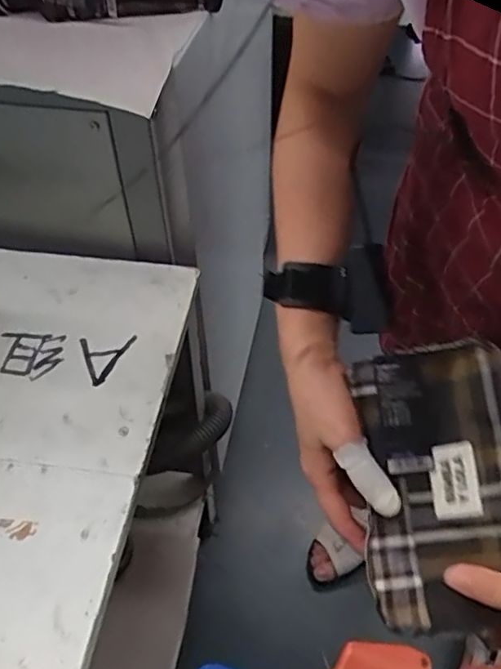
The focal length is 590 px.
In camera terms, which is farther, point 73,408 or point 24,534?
point 73,408

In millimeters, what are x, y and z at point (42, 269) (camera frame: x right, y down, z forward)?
(-242, -76, 697)

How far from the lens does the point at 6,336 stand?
0.632 m

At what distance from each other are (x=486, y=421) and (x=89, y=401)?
35.9cm

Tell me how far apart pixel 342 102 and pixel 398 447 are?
270 millimetres

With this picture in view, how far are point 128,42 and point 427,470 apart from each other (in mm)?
544

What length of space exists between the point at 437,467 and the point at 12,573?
1.103 feet

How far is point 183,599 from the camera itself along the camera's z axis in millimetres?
944

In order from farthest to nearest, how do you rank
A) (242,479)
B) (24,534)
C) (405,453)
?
(242,479) → (24,534) → (405,453)

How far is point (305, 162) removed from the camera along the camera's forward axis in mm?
467

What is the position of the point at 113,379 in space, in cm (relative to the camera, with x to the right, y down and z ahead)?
(-13.5, 4.4, 59.3)

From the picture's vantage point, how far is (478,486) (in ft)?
1.399

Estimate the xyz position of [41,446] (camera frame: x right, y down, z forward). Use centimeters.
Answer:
(-18.9, 10.1, 55.1)

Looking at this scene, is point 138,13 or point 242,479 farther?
point 242,479

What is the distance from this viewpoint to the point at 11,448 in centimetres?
54.8

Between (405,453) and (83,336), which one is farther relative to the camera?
(83,336)

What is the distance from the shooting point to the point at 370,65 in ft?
1.440

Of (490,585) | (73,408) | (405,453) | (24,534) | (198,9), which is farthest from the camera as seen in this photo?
(198,9)

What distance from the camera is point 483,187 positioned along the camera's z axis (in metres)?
0.454

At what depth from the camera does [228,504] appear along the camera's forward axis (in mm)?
1204

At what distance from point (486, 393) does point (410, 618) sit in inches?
6.52

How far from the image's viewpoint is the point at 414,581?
1.398 feet

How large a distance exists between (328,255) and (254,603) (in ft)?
2.882
